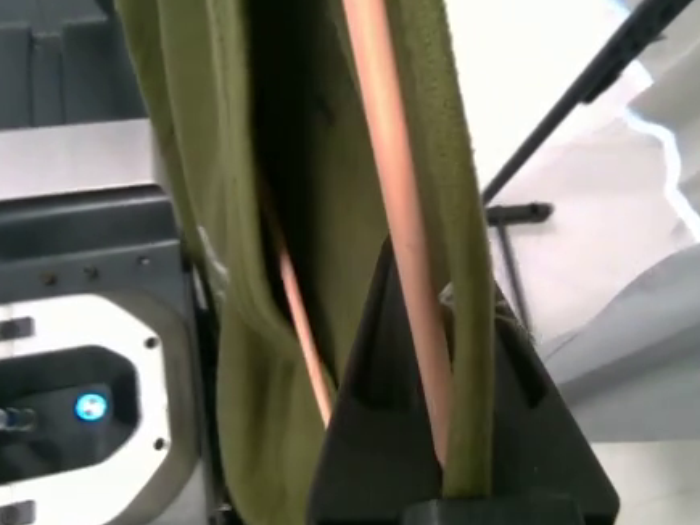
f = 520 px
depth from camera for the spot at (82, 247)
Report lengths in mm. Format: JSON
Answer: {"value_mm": 354}
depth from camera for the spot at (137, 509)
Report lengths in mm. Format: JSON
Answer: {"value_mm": 305}
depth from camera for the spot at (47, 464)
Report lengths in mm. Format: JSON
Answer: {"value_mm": 320}
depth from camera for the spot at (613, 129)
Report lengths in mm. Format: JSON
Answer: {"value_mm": 1290}
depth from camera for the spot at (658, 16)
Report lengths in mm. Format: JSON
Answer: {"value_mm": 564}
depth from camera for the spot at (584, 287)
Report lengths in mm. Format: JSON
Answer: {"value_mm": 1139}
